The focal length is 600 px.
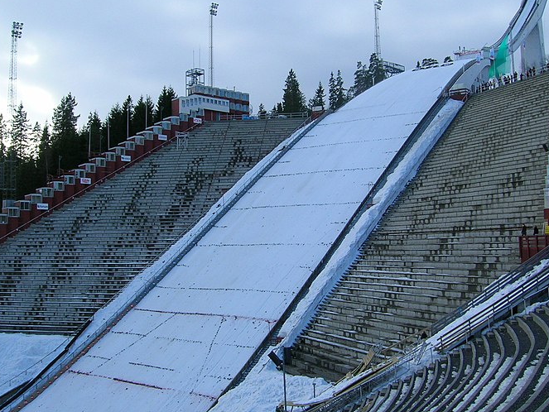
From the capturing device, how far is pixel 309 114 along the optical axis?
1685 inches

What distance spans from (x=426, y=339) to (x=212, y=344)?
7.40 m

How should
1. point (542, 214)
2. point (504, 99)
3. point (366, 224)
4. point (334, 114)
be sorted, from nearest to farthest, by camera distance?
point (542, 214) < point (366, 224) < point (504, 99) < point (334, 114)

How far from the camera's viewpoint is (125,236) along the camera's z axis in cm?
2912

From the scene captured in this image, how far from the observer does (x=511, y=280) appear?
1403 cm

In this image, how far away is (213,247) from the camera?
24670mm

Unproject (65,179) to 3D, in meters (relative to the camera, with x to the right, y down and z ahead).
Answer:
(-12.14, -1.52, 35.23)

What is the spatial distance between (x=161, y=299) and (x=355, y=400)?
1187cm

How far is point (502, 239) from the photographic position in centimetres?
1709

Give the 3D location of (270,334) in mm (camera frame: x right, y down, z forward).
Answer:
(-119, 3731, 17570)

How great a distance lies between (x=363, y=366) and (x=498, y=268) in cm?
515

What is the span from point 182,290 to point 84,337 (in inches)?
153

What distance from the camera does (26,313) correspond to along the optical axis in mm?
25488

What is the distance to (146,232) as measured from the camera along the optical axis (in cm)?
2902

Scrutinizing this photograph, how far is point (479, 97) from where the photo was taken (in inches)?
1248

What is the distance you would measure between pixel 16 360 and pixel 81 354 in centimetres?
341

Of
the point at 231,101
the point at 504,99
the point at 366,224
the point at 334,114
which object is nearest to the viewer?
the point at 366,224

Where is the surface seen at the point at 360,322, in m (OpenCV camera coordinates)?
(2.38, 3.21, 16.68)

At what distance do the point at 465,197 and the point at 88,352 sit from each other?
1404 centimetres

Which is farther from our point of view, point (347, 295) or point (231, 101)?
point (231, 101)

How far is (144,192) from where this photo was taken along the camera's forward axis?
1316 inches

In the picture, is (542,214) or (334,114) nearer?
(542,214)

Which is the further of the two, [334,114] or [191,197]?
[334,114]
